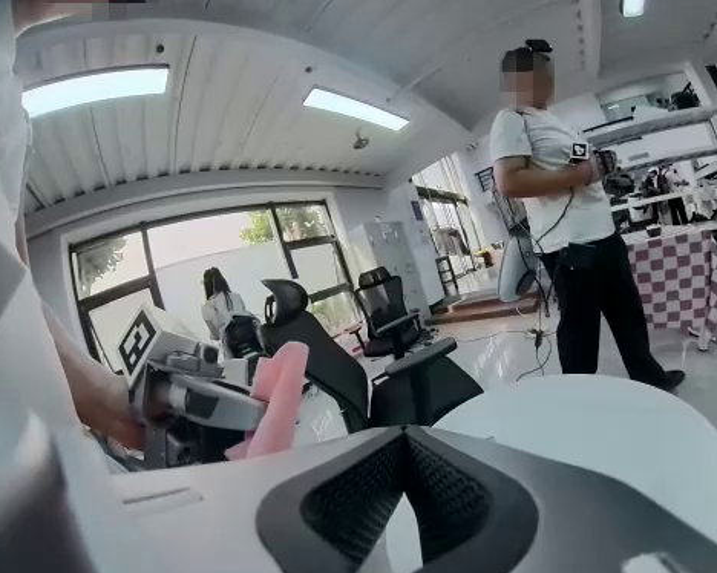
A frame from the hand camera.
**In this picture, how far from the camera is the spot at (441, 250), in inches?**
approx. 187.3 in

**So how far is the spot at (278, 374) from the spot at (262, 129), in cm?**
approx. 288.8 cm

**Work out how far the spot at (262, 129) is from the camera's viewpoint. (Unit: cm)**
approx. 226.5 cm

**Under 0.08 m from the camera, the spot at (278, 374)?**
nope

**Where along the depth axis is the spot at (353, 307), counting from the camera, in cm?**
approx. 392.4 cm

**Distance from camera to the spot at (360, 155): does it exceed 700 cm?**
nope

